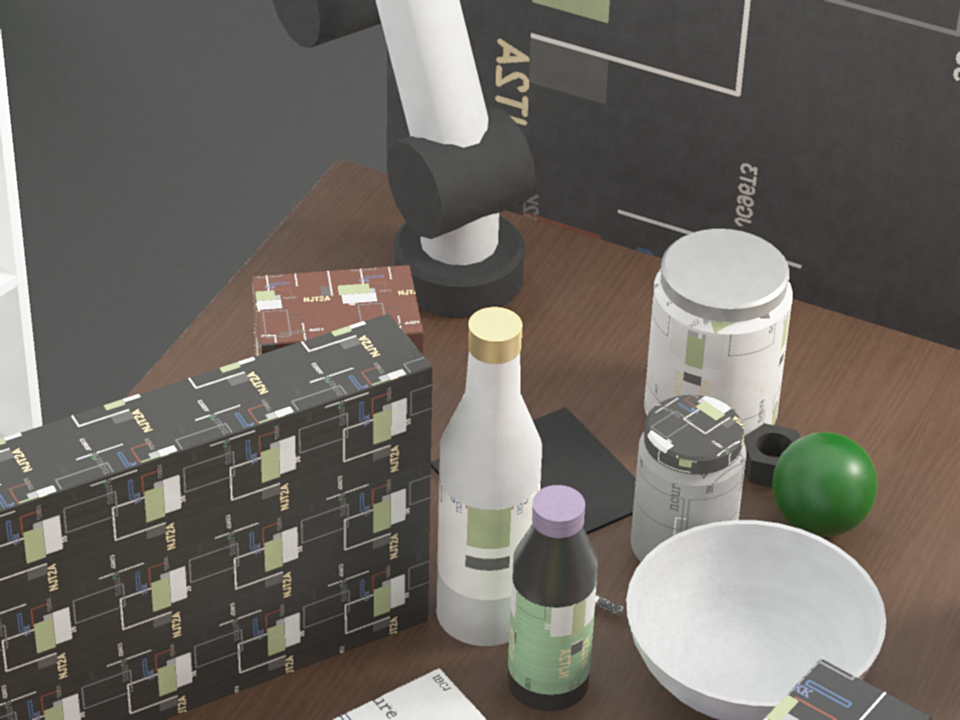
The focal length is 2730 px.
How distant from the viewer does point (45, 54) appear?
328.0 centimetres

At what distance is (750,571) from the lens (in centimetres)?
169.0

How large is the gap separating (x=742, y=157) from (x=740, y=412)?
0.295 m

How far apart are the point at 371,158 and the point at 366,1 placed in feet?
4.045

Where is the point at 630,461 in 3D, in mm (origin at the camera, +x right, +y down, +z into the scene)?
(100, 67, 1802)

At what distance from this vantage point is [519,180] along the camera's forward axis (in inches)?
73.58

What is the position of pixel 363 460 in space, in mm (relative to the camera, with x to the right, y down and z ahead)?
(-67, 58, 1569)

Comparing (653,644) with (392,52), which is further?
(392,52)

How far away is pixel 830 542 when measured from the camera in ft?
5.734

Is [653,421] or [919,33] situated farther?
[919,33]

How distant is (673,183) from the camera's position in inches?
80.98

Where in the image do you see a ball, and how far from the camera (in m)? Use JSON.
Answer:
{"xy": [825, 484], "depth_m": 1.707}

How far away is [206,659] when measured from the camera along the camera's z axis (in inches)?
63.14

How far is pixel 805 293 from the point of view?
6.769 feet

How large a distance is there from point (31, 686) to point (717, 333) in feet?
1.617

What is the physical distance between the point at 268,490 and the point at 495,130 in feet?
1.362

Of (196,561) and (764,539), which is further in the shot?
(764,539)

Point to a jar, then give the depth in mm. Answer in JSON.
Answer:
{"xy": [720, 324], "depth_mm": 1738}

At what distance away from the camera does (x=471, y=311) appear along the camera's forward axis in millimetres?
1904
